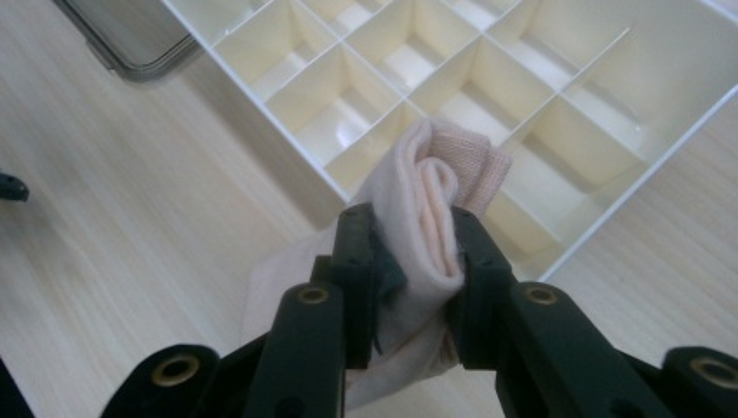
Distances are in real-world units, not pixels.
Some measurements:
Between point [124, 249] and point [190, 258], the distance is 5.1 cm.
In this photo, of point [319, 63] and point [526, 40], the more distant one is point [526, 40].
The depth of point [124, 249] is 26.3 cm.
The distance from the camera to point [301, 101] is 24.9 cm.
